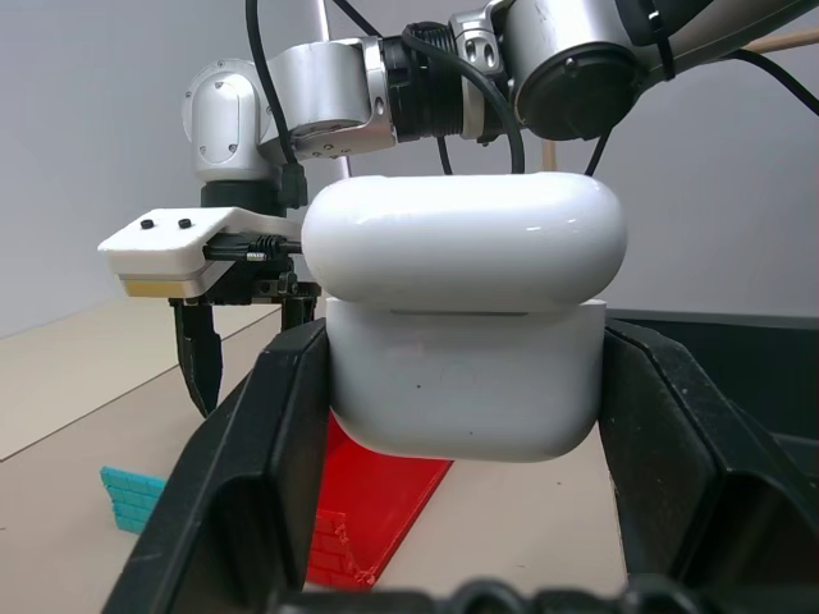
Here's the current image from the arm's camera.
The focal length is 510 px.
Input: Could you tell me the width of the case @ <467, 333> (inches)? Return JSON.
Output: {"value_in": 1.9}
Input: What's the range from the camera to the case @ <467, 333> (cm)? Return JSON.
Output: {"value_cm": 8.7}
